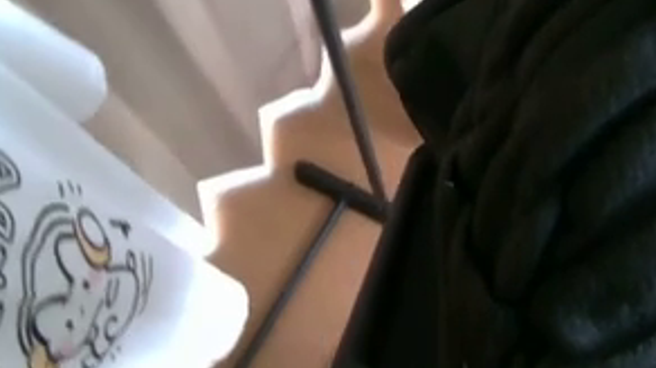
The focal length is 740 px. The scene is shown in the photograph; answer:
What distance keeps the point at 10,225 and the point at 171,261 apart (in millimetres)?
283

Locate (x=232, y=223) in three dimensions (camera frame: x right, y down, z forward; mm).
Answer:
(-176, 74, 1449)

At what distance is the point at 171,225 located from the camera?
874 millimetres

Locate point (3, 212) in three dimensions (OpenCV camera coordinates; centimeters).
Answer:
(-23.2, 2.0, 57.5)

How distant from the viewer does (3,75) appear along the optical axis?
65.6cm

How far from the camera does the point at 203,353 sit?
0.960 meters

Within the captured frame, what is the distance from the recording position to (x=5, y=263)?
0.564m

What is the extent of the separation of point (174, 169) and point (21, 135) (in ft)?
2.104

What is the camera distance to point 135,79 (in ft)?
3.596

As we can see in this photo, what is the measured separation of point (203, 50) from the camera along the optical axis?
3.714 feet

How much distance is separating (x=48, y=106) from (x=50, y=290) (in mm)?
188

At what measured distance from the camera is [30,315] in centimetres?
58.5

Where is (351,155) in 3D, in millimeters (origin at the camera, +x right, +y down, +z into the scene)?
(52, -57, 1460)

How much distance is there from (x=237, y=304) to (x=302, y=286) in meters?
0.339

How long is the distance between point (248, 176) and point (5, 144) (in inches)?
33.45

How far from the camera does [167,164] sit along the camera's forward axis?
125.0 centimetres

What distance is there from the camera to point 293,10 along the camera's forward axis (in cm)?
133.1
